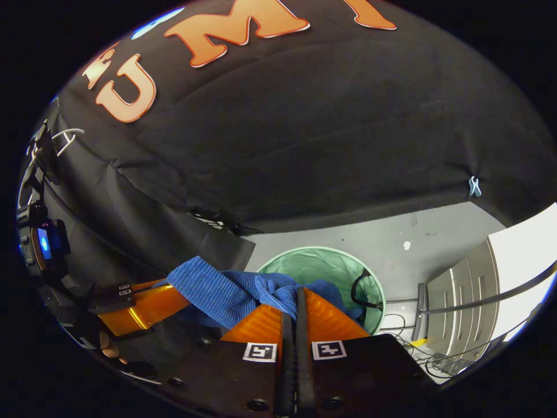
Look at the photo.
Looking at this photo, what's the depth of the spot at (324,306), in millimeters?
It's about 104 mm away.
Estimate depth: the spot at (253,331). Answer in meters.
Its depth is about 0.082 m.
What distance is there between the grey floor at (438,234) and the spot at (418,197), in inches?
Straight line: 11.0 in.
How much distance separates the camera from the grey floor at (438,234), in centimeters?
Looks like 75.5 cm.
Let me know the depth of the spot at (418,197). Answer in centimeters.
84.4 cm or so.
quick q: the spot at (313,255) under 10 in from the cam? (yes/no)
no
